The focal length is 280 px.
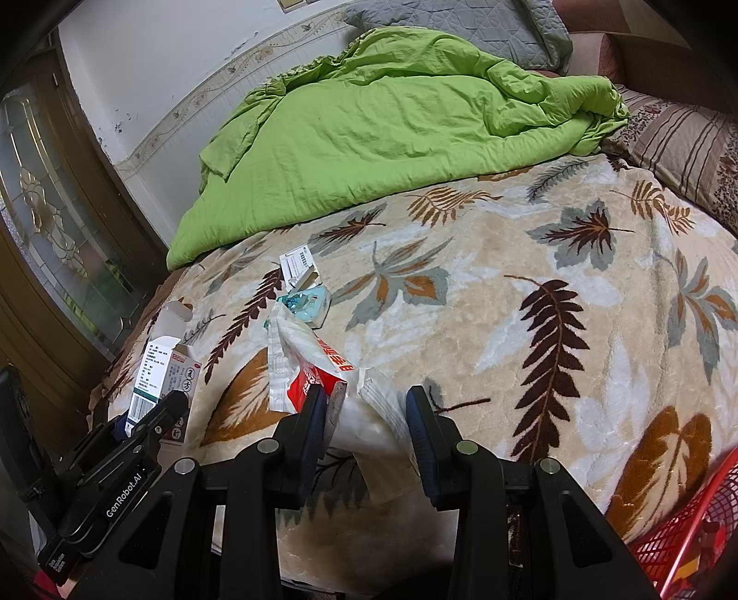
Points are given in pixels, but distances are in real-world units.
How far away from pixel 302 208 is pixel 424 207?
0.883 ft

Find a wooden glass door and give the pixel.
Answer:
[55, 221]

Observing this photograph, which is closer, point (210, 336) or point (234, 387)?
point (234, 387)

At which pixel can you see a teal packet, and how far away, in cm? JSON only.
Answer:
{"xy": [306, 302], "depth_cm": 32.3}

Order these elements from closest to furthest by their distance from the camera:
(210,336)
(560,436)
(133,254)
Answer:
(560,436) < (210,336) < (133,254)

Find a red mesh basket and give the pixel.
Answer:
(682, 531)

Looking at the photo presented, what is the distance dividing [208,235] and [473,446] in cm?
74.8

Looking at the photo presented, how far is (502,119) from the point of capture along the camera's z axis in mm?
445

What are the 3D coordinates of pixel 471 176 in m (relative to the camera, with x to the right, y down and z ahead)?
(0.200, -0.265, 0.450)

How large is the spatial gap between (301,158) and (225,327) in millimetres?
413

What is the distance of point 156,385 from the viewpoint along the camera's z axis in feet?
0.53

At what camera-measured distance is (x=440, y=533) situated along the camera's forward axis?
0.436 feet

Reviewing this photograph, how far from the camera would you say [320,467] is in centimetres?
18.8

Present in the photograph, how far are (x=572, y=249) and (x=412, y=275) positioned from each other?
19.1cm

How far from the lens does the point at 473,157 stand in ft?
1.44

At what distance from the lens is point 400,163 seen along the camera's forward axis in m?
0.50

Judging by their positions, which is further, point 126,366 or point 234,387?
point 126,366

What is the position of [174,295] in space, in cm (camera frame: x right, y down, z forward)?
(-47.5, -6.0, 59.6)

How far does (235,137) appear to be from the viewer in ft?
1.91

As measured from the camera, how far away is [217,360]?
0.34 meters
